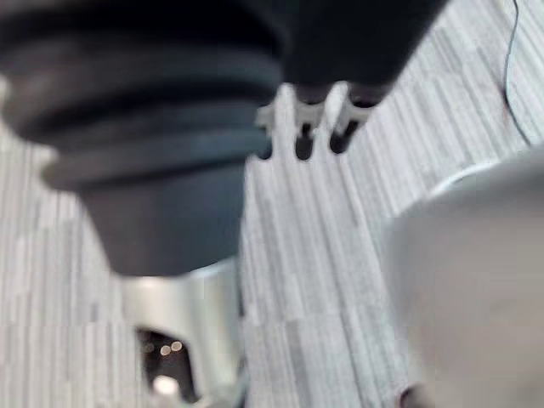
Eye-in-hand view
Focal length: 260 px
> Find the distance between the point at 454,127 and the camera. Use centimetres.
53.6 cm
> distance from camera to the point at 286,287? Use centimetres.
57.2 cm
> So how far away from us is the point at 208,105 in this picture? Use centimetres.
4.6 cm
> What is the distance between the camera and the point at 411,54? Use centimetres.
6.4 cm
> Which is further off, the point at 38,112 or the point at 245,219?
the point at 245,219
